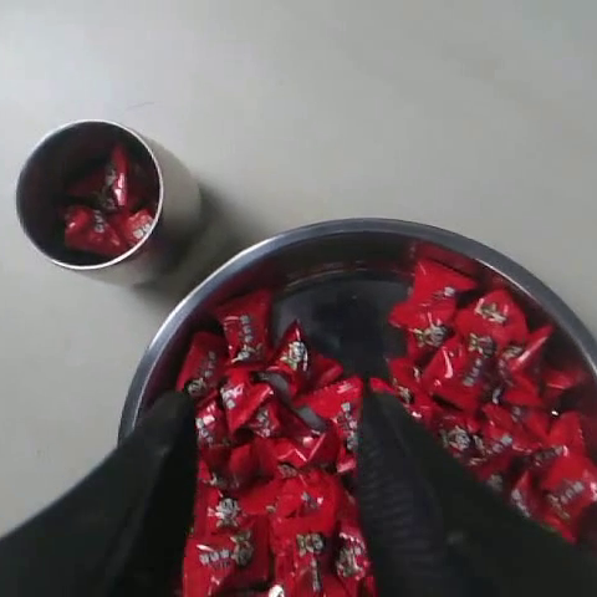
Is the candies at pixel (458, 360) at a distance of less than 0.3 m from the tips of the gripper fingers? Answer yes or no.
yes

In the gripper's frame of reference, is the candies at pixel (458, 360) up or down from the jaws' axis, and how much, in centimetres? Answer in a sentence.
The up/down move of the end effector in its own frame that lines it up with the candies at pixel (458, 360) is 6.3 cm down.

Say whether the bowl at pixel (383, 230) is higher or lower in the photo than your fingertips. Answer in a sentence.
The bowl at pixel (383, 230) is higher in the photo.

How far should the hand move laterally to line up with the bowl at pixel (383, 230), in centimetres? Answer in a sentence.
Lining my fingers up with the bowl at pixel (383, 230) takes a sideways move of 4.9 cm to the right.

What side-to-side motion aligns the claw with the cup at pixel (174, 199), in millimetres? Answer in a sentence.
Seen from the wrist camera, the cup at pixel (174, 199) is offset from the fingertips by 45 mm to the left.

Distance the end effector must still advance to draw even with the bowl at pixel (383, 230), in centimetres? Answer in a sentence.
Along the tool axis, the bowl at pixel (383, 230) sits beyond the tool tip by 16.9 cm.

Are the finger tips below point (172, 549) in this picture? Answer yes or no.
No.

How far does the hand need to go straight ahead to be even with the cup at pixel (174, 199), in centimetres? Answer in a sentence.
Only counting the approach direction, the cup at pixel (174, 199) is forward of the fingertip plane by 16.5 cm.

